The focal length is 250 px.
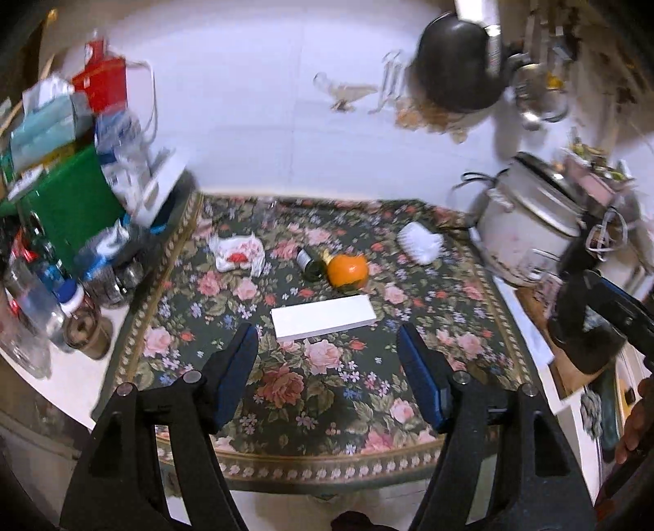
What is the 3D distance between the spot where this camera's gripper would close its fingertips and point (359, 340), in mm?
276

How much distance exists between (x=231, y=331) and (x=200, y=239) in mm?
253

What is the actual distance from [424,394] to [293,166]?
22.52 inches

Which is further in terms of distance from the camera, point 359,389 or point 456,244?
point 456,244

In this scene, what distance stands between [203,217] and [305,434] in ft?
1.574

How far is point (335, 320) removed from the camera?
390mm

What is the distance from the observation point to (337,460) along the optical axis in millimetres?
249

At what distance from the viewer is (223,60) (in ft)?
1.195

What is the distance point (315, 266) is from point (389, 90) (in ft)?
1.340

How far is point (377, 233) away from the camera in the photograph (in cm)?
60.2

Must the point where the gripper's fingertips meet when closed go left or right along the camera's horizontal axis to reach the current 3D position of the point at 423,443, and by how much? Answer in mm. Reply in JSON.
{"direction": "right", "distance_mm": 136}

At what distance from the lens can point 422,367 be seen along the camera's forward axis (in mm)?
82

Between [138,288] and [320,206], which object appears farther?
[320,206]

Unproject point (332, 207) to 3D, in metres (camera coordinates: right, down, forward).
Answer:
(0.014, -0.141, 0.622)

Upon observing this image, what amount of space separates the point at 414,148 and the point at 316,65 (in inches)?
11.72

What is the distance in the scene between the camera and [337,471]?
9.37 inches

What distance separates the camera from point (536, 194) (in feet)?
1.245

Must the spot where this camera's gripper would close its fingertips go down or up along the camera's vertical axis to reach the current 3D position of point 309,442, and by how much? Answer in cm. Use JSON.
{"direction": "down", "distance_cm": 19.7}

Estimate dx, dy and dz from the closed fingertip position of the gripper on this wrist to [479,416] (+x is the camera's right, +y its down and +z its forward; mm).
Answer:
(45, 10, -77)

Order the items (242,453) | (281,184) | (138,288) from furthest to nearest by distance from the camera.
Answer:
1. (281,184)
2. (138,288)
3. (242,453)

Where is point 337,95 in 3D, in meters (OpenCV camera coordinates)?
(0.021, -0.357, 0.446)

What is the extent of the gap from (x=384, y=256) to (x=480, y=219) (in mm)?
316

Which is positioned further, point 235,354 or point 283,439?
point 283,439

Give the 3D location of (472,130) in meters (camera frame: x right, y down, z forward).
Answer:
(0.363, -0.333, 0.486)

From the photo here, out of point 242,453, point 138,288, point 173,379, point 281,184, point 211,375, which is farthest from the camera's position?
point 281,184

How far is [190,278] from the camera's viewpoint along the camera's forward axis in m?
0.432

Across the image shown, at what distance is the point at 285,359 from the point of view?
0.349 meters
